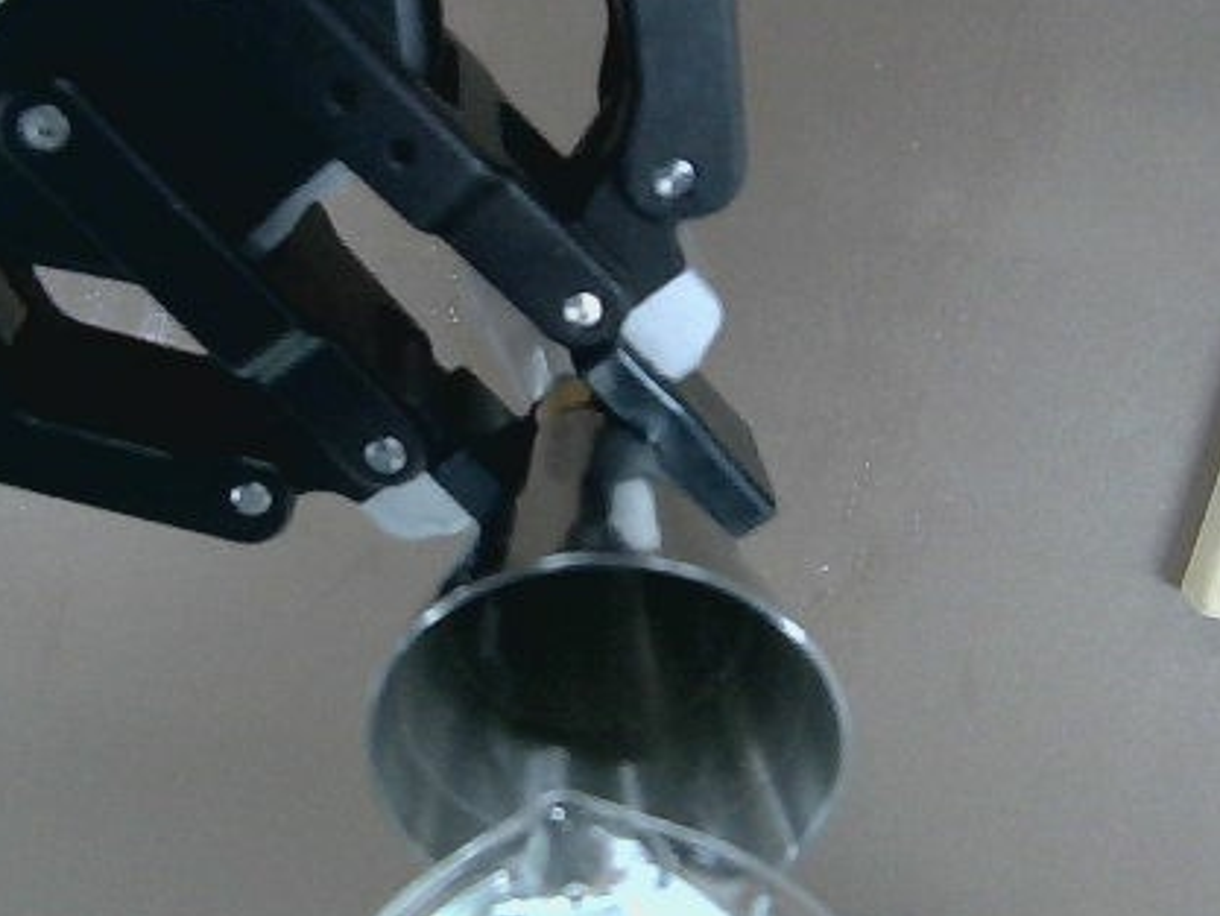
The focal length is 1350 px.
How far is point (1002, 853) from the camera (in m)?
0.449
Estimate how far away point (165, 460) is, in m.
0.176
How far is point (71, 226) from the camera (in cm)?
16.0
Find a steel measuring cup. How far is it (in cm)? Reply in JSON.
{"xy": [607, 665], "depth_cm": 15.2}
